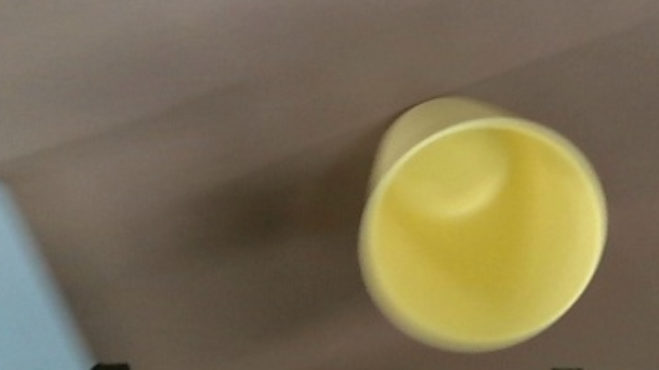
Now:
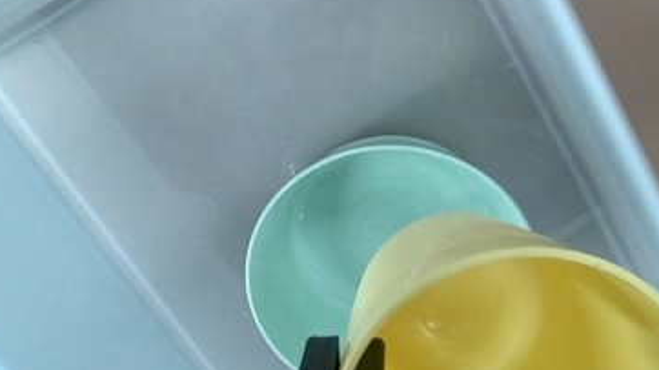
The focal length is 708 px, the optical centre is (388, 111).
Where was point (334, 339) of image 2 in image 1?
on the gripper
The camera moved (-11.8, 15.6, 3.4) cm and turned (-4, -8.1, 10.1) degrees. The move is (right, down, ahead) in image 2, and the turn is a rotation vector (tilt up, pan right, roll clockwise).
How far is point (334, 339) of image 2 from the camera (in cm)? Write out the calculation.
Match in image 1: it moves with the camera, so can't triangulate
Estimated depth ≈ 16.1 cm
